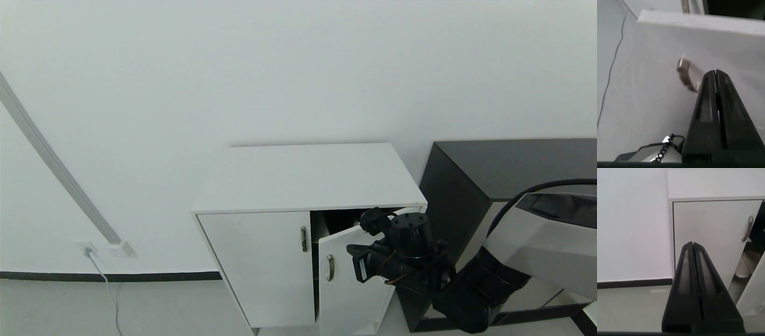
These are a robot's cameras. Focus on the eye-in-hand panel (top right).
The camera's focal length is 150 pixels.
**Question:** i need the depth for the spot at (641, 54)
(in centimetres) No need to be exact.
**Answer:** It's roughly 122 cm from the lens.

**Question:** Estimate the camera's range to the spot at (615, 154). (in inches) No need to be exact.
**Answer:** It's roughly 43 in from the lens.

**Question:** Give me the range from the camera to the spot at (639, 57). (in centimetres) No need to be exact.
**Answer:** Depth: 122 cm.

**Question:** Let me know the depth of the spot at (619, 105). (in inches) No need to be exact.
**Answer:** Roughly 46 in from the viewpoint.

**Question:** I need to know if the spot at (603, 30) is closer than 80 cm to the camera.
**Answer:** No.

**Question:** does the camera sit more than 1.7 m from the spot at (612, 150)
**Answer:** No.

